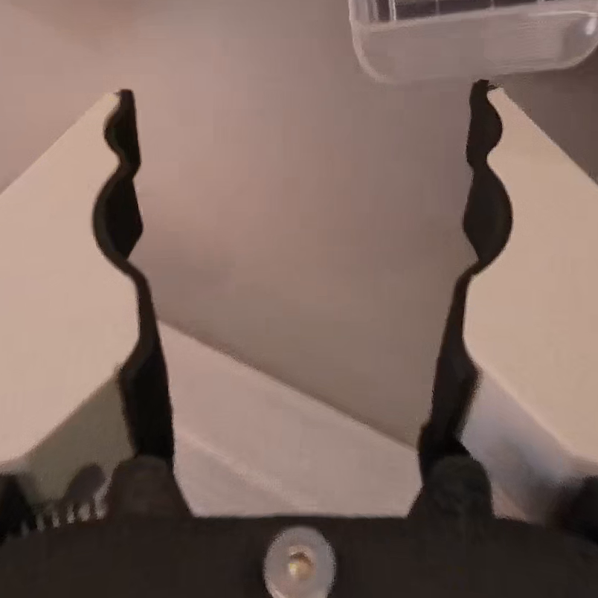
Depth reading at the spot at (152, 486)? 0.064 m.
Depth of the spot at (435, 291) from the viewer? 0.286 m.
Which has the larger depth value, the spot at (98, 457) or the spot at (295, 353)? The spot at (295, 353).
Guess how far the spot at (223, 491) is from the lens. 0.329 m.
